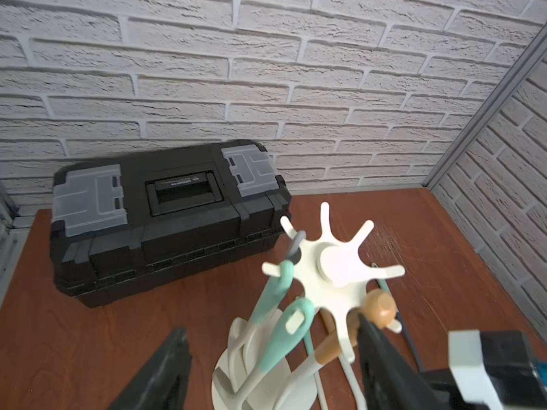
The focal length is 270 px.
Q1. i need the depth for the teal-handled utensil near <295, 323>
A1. about 17.5 cm

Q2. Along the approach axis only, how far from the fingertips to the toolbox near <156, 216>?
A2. about 31.6 cm

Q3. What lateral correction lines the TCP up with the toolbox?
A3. left 19.8 cm

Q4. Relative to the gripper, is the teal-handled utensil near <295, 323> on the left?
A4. no

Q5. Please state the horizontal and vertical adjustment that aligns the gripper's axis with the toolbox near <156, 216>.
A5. left 19.8 cm, down 17.0 cm

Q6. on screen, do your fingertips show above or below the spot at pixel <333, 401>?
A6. above

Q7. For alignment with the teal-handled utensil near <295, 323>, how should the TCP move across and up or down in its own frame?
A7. right 1.2 cm, down 6.8 cm

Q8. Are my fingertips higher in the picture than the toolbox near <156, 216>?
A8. no

